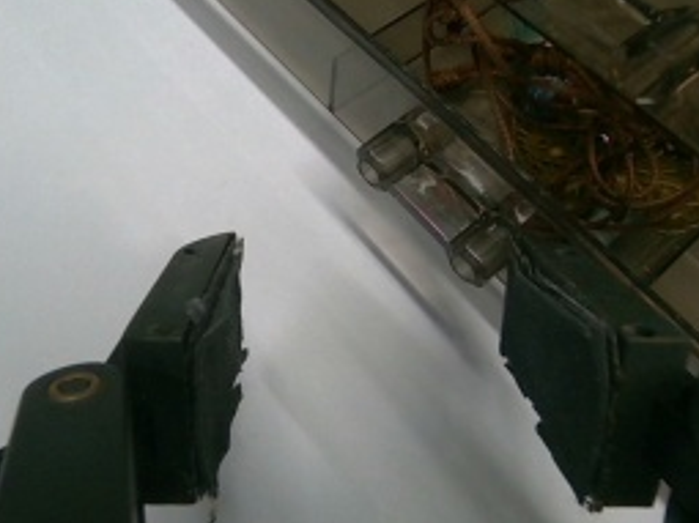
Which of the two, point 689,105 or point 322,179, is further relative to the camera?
point 322,179

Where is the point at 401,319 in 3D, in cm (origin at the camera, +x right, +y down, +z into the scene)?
(1.1, 1.2, 12.4)

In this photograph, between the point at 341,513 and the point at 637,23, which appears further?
the point at 341,513

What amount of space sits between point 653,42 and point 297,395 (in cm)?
8.4

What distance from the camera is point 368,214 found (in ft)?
0.44

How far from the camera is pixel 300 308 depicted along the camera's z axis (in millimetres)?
124

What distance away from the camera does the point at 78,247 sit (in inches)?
4.96

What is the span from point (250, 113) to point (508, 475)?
97 mm

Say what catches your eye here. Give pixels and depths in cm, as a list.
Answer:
- box [618,94]: 9.0 cm

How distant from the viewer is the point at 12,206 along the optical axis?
0.423 feet

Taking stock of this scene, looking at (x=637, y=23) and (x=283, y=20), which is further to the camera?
(x=283, y=20)

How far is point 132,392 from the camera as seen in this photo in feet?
0.22

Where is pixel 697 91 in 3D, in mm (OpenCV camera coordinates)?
(50, -25, 88)

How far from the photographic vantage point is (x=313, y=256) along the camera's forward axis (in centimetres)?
12.8

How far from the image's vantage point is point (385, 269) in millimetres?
128

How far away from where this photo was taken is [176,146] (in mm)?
137

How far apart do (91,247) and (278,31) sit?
0.07 m

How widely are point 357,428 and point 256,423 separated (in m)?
0.02
